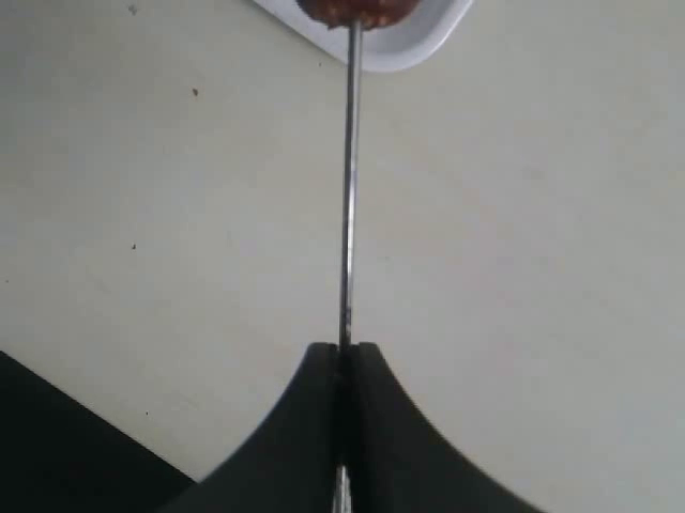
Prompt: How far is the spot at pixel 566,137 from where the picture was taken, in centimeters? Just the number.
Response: 21.5

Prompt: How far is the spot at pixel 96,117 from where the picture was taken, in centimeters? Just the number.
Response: 25.4

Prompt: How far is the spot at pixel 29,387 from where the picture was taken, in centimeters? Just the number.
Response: 28.1

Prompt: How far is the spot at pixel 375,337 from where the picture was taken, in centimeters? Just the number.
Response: 24.1

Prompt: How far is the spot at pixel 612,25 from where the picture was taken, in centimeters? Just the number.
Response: 20.6

